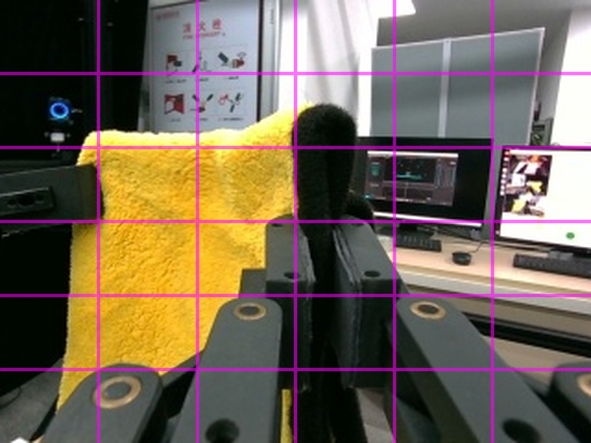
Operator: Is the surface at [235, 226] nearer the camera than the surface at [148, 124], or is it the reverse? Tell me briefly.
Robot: The closer one is the surface at [235, 226].
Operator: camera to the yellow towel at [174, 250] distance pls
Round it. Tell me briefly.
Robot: Close to 17 centimetres.
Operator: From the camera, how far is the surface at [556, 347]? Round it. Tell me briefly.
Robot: 92 centimetres, roughly.
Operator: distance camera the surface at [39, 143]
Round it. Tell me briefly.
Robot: Roughly 140 centimetres from the viewpoint.
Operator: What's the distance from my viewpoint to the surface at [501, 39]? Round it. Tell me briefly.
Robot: Around 166 centimetres.
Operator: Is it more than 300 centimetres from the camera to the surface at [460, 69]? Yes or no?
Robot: no
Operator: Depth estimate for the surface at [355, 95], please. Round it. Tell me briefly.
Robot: Around 195 centimetres.
